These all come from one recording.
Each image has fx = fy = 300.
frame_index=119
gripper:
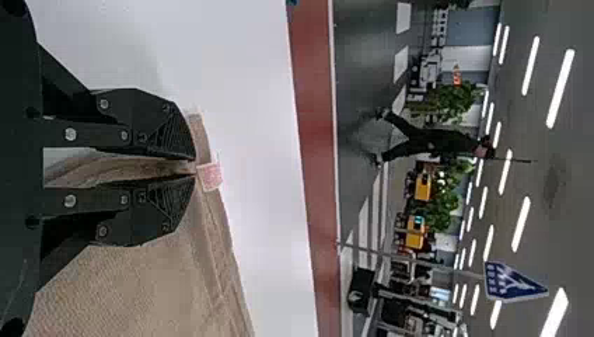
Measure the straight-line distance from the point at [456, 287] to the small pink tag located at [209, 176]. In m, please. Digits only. 12.01
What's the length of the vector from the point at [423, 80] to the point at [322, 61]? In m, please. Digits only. 6.83
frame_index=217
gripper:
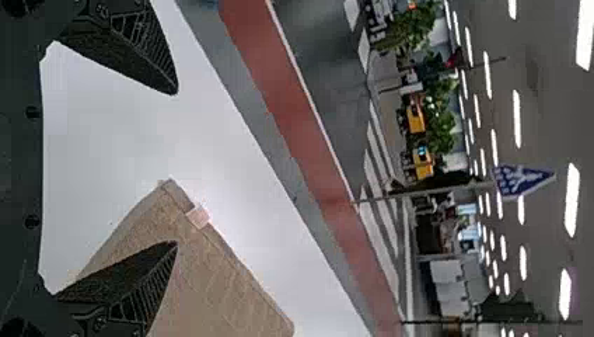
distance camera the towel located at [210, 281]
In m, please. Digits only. 0.35
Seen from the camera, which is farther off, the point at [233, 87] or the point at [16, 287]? point at [233, 87]
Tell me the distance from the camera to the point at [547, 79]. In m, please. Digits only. 4.36
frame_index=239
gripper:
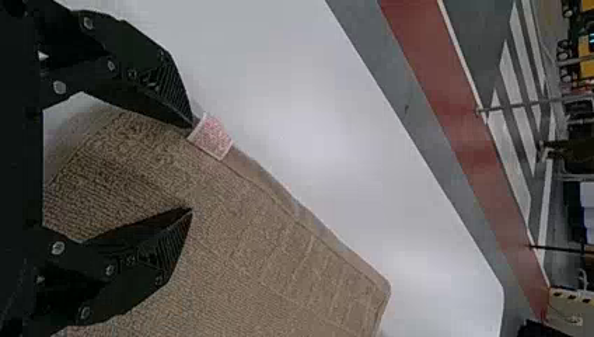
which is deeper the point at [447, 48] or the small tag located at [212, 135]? point at [447, 48]
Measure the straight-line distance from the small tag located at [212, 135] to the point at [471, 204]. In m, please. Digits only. 3.30
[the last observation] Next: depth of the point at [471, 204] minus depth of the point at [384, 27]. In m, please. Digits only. 0.99
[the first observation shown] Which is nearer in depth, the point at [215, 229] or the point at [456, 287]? point at [215, 229]
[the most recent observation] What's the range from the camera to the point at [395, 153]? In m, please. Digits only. 0.38
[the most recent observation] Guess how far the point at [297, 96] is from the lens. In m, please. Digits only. 0.27
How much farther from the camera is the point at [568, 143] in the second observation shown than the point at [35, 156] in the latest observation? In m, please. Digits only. 4.04
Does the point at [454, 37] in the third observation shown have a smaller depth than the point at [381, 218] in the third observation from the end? yes
